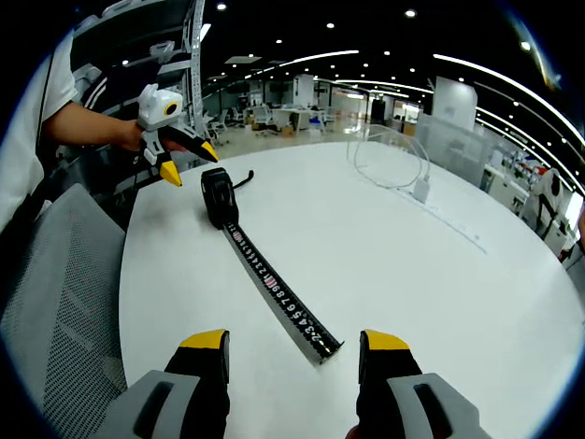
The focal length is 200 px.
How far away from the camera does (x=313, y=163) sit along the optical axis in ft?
1.79

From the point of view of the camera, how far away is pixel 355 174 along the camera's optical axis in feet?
1.62

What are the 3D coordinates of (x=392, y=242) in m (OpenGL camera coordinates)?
(0.152, -0.033, -0.274)

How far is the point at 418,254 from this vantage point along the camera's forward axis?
0.826 ft

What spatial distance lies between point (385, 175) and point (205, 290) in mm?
518

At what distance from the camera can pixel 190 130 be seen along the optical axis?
1.050 feet

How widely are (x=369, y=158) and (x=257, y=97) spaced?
5.70 metres

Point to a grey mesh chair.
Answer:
[53,305]

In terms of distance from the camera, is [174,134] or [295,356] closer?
[295,356]

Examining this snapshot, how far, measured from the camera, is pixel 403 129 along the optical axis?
467.7 centimetres

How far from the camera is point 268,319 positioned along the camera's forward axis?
176 millimetres

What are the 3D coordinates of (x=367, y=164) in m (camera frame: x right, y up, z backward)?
(0.232, 0.173, -0.568)

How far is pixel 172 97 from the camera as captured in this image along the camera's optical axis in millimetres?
244

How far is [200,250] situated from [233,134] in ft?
15.78

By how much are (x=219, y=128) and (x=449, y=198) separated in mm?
5296

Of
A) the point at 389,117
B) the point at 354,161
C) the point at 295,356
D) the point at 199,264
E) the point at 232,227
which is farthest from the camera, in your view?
the point at 389,117

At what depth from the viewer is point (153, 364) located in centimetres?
11.7

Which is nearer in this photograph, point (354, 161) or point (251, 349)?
point (251, 349)
